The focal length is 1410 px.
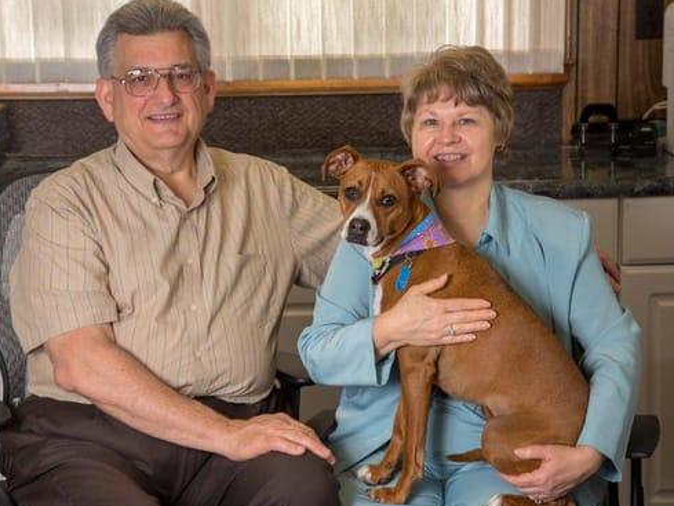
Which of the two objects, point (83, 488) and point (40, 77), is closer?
point (83, 488)

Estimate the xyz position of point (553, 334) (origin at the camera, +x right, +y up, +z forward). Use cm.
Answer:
(35, -13, 227)

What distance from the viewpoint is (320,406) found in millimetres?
3336

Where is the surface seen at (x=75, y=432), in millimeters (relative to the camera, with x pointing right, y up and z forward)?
(-435, -297, 2329)

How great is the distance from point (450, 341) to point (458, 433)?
189 millimetres

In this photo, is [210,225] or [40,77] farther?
[40,77]

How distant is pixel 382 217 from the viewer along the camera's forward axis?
2.20 meters

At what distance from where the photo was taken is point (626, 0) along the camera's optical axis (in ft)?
11.9

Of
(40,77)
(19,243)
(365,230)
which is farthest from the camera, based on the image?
(40,77)

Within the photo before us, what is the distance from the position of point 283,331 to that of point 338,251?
897 millimetres

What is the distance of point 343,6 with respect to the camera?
357 centimetres

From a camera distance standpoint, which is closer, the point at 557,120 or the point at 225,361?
the point at 225,361

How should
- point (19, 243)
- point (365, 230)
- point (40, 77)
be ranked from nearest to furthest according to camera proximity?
point (365, 230)
point (19, 243)
point (40, 77)

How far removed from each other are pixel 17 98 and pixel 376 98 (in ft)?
3.03

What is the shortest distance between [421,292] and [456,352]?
110mm

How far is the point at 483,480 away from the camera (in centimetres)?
222

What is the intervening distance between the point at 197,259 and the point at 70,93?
1304 mm

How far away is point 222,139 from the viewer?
143 inches

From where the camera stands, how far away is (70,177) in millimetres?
2418

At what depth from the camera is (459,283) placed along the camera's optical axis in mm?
2237

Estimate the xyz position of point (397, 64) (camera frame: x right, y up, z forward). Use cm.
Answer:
(16, 49, 363)

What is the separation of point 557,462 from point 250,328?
1.98ft

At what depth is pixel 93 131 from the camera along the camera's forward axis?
362 centimetres
